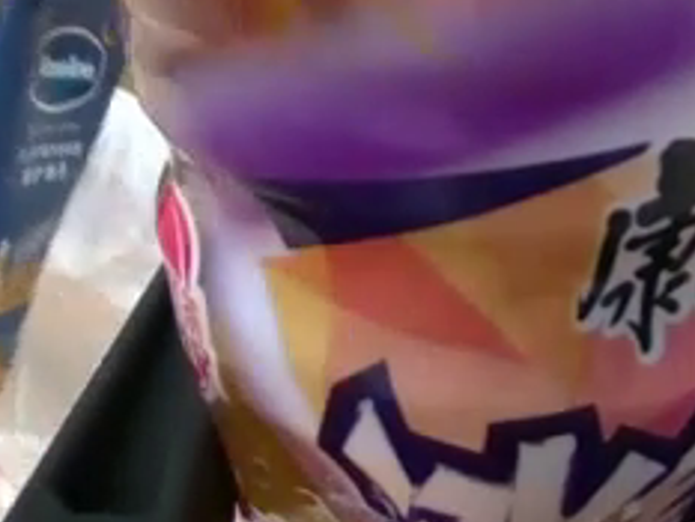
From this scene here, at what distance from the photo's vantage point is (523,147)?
60 mm

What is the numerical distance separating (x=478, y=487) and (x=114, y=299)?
1.456ft

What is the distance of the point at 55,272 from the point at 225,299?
435 mm

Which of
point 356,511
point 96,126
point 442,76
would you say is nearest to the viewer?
point 442,76

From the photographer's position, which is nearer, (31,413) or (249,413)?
(249,413)

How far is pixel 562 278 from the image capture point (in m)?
0.065

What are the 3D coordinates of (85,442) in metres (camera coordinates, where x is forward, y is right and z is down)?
(0.087, -0.023, 0.016)

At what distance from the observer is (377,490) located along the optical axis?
0.252 feet

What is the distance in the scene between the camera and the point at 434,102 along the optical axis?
60mm

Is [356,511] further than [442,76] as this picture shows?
Yes

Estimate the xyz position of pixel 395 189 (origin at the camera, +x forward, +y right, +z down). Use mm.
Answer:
(63, 3, -5)

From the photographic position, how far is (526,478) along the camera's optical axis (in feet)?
0.241

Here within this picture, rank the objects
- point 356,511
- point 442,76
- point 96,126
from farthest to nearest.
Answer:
point 96,126, point 356,511, point 442,76

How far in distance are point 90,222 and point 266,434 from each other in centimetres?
41.1

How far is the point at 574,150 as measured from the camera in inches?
2.37

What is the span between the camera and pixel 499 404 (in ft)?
0.229

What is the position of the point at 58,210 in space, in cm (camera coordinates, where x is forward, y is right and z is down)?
(39.7, -11.6, -2.1)

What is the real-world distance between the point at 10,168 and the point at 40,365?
0.446 ft

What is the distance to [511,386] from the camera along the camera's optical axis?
6.9cm

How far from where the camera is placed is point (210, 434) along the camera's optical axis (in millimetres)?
89

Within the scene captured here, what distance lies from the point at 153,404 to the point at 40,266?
0.328m

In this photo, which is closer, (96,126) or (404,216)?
(404,216)

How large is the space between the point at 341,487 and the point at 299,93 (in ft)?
0.110
